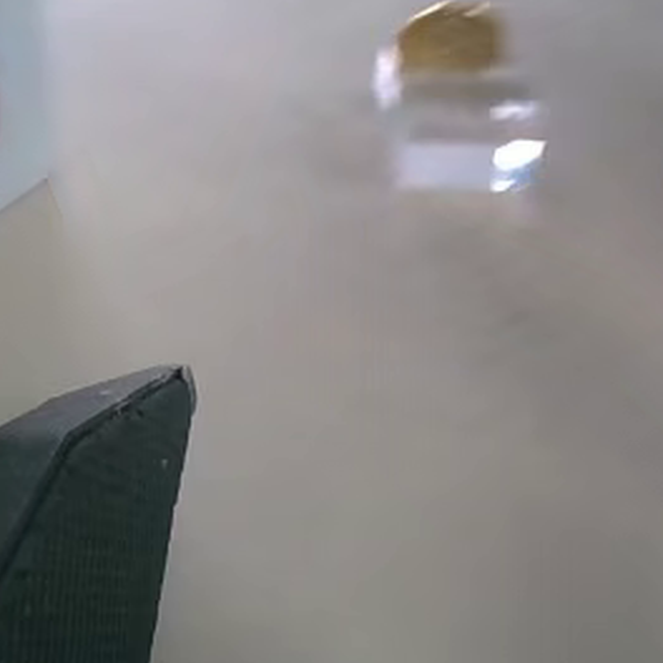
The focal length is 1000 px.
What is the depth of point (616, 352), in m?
0.185
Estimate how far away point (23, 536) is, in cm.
6.4
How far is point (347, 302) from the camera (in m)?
0.181
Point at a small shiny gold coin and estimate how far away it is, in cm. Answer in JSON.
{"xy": [453, 36], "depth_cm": 21.6}
